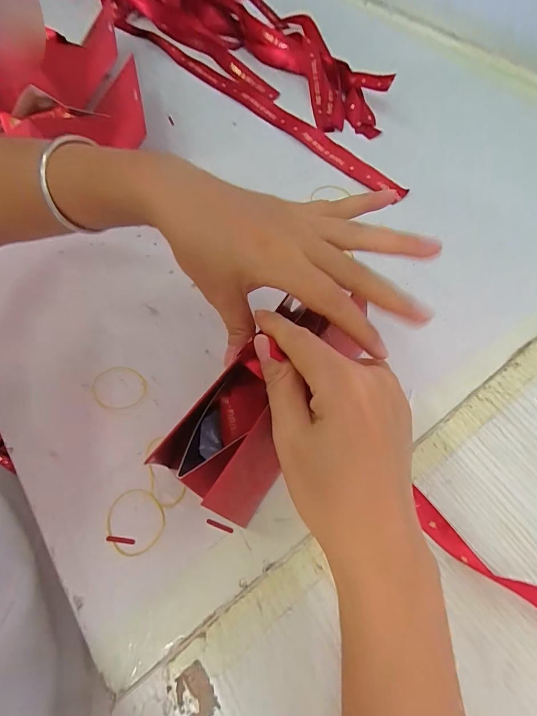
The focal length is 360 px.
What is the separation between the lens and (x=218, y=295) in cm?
20.3

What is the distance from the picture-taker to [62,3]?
67.3 cm

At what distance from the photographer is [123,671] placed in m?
0.207

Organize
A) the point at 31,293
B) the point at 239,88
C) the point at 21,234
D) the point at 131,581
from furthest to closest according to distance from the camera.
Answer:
the point at 239,88
the point at 31,293
the point at 21,234
the point at 131,581

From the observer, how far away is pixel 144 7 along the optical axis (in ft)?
1.837

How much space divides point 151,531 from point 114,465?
5.5cm

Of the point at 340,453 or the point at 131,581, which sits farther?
the point at 131,581

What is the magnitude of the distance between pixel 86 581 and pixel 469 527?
0.249 metres

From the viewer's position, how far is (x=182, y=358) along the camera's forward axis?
0.295 metres

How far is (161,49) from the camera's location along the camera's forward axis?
53.1cm

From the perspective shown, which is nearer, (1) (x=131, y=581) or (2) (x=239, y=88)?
(1) (x=131, y=581)

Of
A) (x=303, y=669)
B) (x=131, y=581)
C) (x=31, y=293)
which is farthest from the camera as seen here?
(x=31, y=293)

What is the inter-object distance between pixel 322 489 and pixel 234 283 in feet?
0.375

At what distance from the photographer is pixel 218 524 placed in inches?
9.43

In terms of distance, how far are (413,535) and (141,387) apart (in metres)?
0.221

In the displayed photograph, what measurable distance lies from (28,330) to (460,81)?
0.546 m

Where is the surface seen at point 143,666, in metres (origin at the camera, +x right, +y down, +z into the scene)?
(-0.072, 0.179, 0.207)

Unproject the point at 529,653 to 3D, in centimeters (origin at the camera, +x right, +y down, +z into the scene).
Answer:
(14.9, 16.9, 20.4)

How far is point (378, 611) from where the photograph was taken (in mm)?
133

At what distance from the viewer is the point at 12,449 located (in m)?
0.271

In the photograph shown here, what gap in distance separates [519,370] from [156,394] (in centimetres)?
28.5

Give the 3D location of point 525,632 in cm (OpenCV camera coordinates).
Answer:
(15.0, 16.0, 20.9)

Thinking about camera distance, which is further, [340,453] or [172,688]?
[172,688]
